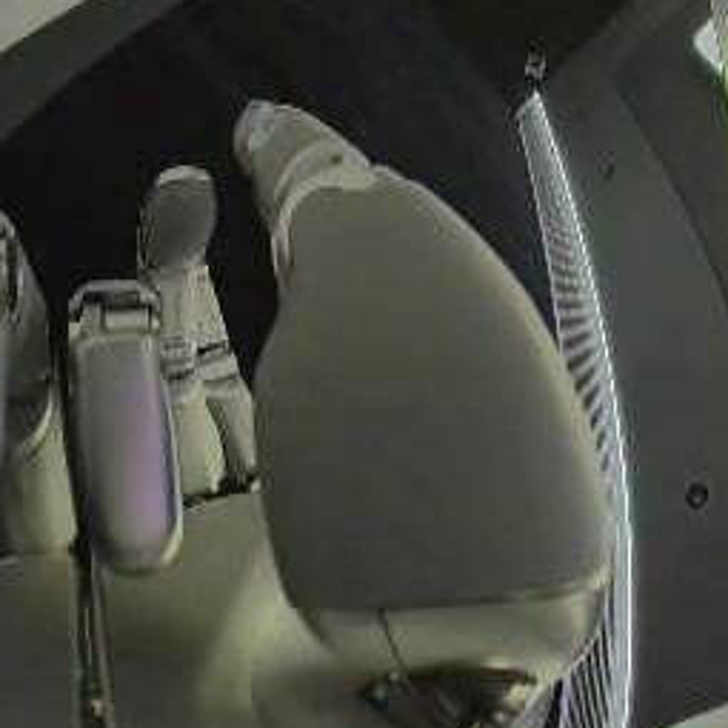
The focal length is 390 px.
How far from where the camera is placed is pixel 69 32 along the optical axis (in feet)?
0.596

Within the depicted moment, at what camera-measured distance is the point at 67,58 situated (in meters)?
0.197

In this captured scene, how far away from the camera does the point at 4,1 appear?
10.0 cm

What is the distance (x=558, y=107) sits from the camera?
2255mm

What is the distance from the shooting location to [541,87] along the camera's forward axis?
244.4cm

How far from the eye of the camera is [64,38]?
0.587ft

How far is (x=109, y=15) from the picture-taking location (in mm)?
217

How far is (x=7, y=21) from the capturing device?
0.362ft

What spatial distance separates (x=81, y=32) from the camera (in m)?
0.195
